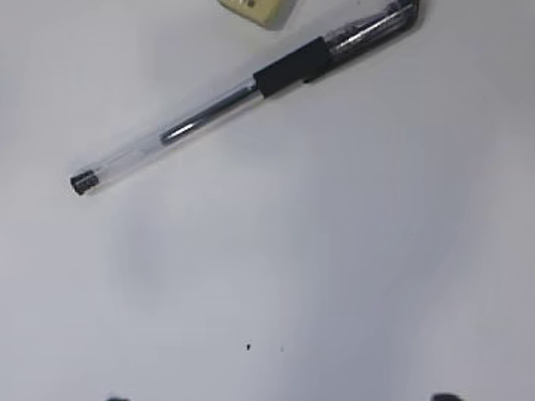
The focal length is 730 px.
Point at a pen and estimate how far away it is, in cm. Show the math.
Position in the image: (347, 42)
Opposite edges: (73, 187), (419, 4)
Size in pixels = √((419 − 73)² + (187 − 4)²) = 391 px
Real size ≈ 14.8 cm
Distance from the camera = focal length × real size ÷ size in pixels = 730 × 14.8 ÷ 391 = 27.6 cm
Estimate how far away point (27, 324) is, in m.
0.302
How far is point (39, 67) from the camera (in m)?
0.296
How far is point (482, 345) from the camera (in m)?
0.279
